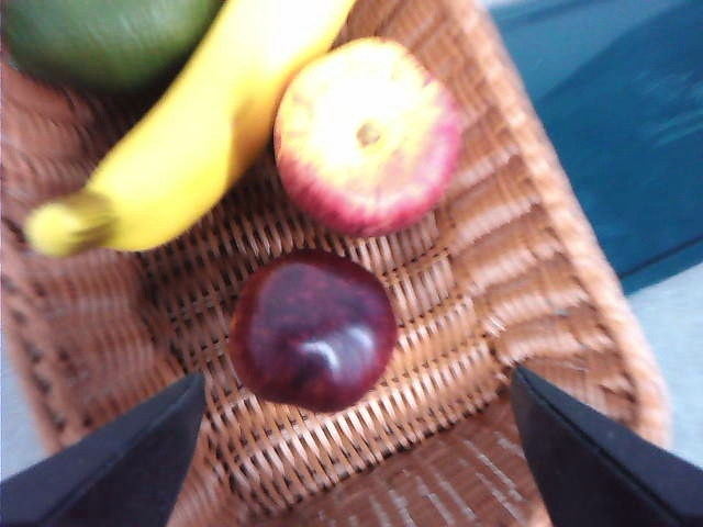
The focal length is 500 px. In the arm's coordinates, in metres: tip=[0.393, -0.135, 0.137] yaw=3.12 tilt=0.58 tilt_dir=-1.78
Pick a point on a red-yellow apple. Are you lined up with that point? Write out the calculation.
Red-yellow apple: pixel (365, 134)
Where the gripper would land: (349, 381)
Offset right in the picture ≈ 0.005 m
Offset up in the picture ≈ 0.082 m
Picture right, in the arm's axes = (cos(yaw), sin(yaw)) = (cos(3.12), sin(3.12)) = (-1.000, 0.022)
Picture up, in the arm's axes = (-sin(yaw), cos(yaw)) = (-0.022, -1.000)
Move = offset right × picture right + offset up × picture up = 0.005 × (-1.000, 0.022) + 0.082 × (-0.022, -1.000) = (-0.007, -0.082) m
Goal = tip + move = (0.393, -0.135) + (-0.007, -0.082) = (0.386, -0.217) m
Distance to move = √((-0.007)² + (-0.082)²) = 0.082 m
Lined up (within 0.02 m)? 0.082 ≥ 0.02, so no
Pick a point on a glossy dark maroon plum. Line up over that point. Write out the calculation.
Glossy dark maroon plum: pixel (313, 329)
Where the gripper would land: (349, 381)
Offset right in the picture ≈ -0.012 m
Offset up in the picture ≈ 0.016 m
Picture right, in the arm's axes = (cos(yaw), sin(yaw)) = (cos(3.12), sin(3.12)) = (-1.000, 0.022)
Picture up, in the arm's axes = (-sin(yaw), cos(yaw)) = (-0.022, -1.000)
Move = offset right × picture right + offset up × picture up = -0.012 × (-1.000, 0.022) + 0.016 × (-0.022, -1.000) = (0.012, -0.016) m
Goal = tip + move = (0.393, -0.135) + (0.012, -0.016) = (0.405, -0.151) m
Distance to move = √(0.012² + (-0.016)²) = 0.02000 m
Lined up before the move (within 0.02 m)? 0.02000 ≥ 0.02, so no
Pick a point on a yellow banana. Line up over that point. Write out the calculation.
Yellow banana: pixel (191, 126)
Where the gripper would land: (349, 381)
Offset right in the picture ≈ -0.056 m
Offset up in the picture ≈ 0.090 m
Picture right, in the arm's axes = (cos(yaw), sin(yaw)) = (cos(3.12), sin(3.12)) = (-1.000, 0.022)
Picture up, in the arm's axes = (-sin(yaw), cos(yaw)) = (-0.022, -1.000)
Move = offset right × picture right + offset up × picture up = -0.056 × (-1.000, 0.022) + 0.090 × (-0.022, -1.000) = (0.054, -0.091) m
Goal = tip + move = (0.393, -0.135) + (0.054, -0.091) = (0.447, -0.226) m
Distance to move = √(0.054² + (-0.091)²) = 0.106 m
Lined up before the move (within 0.02 m)? 0.106 ≥ 0.02, so no
